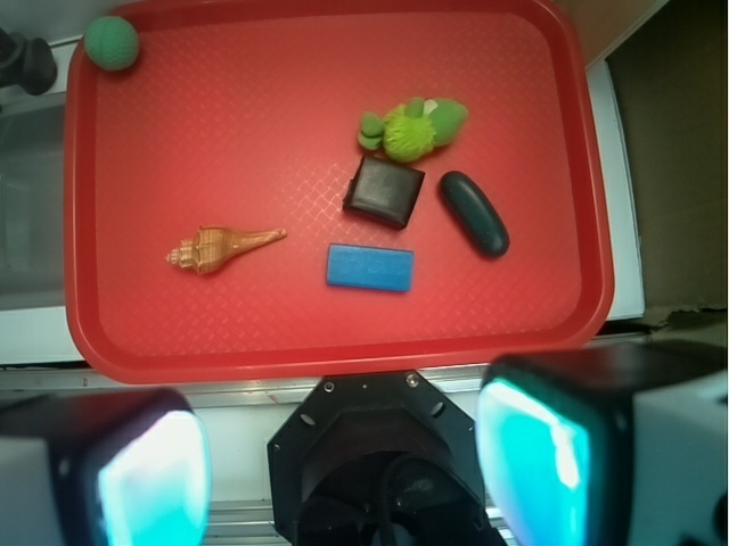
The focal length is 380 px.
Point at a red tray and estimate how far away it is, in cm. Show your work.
Pixel: (80, 205)
Opposite edges: (64, 192), (603, 192)
Apparent size = 603 − 64 = 539 px
Actual size ≈ 40.4 cm
Distance = focal length × actual size / apparent size = 380 × 40.4 / 539 = 28.5 cm
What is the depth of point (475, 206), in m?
0.265
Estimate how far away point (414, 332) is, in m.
0.280
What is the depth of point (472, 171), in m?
0.285
